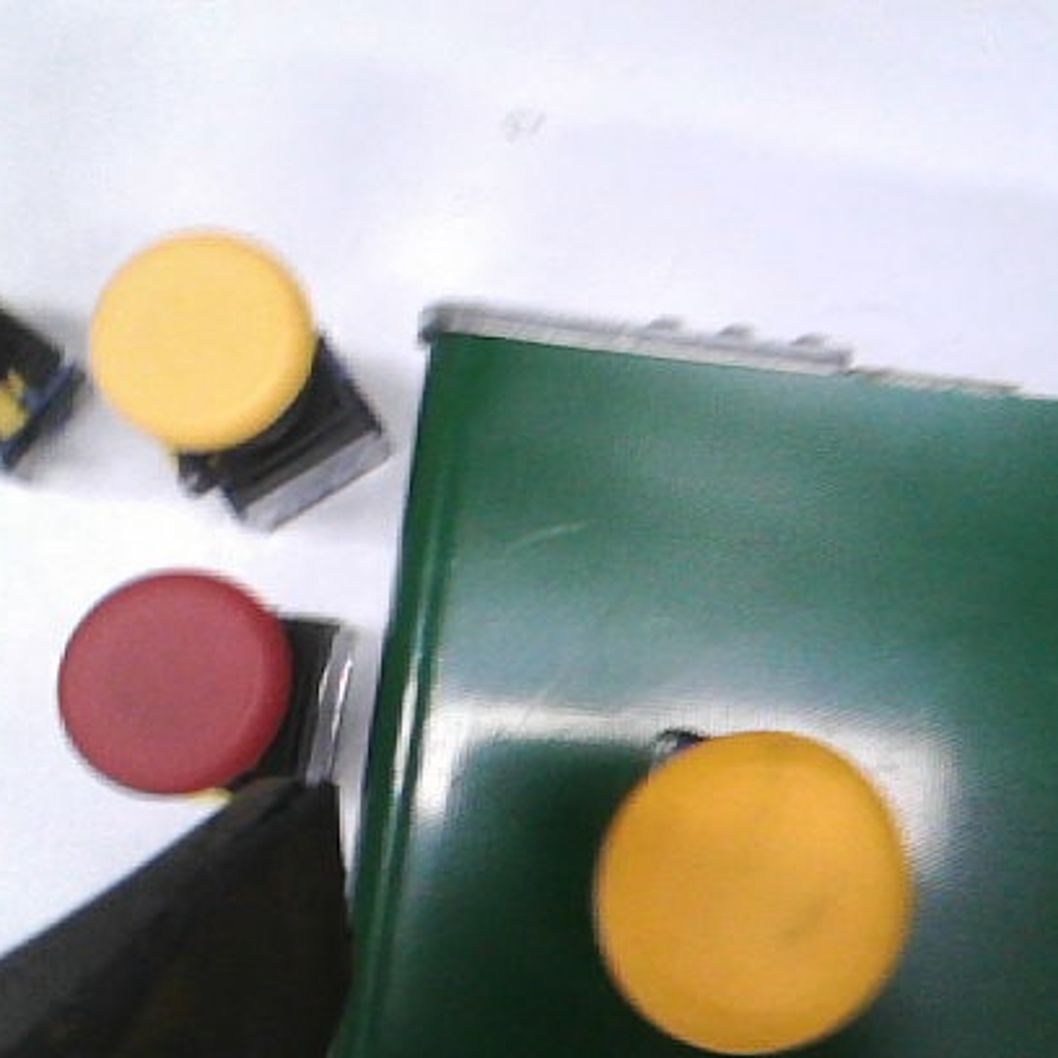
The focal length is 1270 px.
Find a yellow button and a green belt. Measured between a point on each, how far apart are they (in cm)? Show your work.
Yellow button: pixel (753, 890), depth ~ 16.1 cm
Green belt: pixel (973, 652), depth ~ 23.6 cm
Gap in the image plane ~ 5.0 cm
Depth gap = 23.6 - 16.1 = 7.5 cm
Total distance = sqrt(gap in the image plane**2 + depth gap**2) = sqrt(5.0**2 + 7.5**2) = 9.0 cm
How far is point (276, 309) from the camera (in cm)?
22.9
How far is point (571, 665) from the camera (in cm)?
22.9
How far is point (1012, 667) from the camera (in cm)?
23.6
